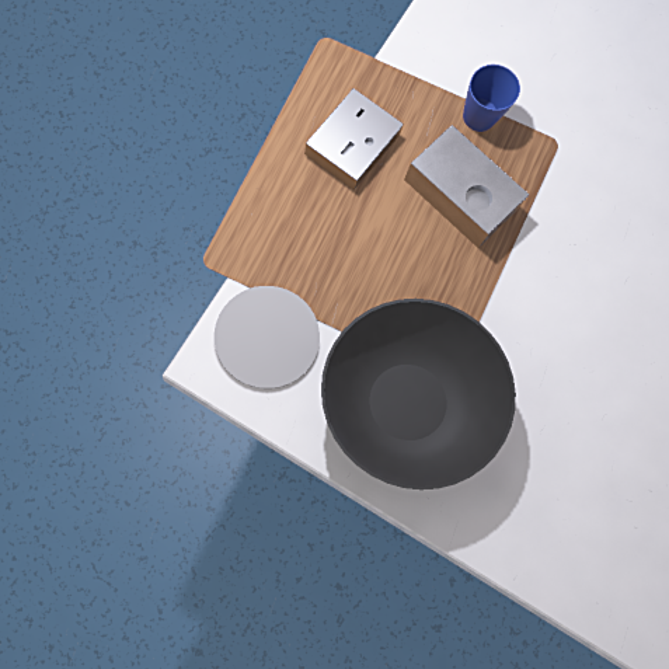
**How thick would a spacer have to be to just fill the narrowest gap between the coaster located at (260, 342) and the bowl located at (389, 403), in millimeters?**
roughly 34 mm

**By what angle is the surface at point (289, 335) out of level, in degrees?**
roughly 0 degrees

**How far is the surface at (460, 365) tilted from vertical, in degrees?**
roughly 47 degrees

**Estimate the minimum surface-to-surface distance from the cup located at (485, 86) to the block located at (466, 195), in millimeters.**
roughly 26 mm

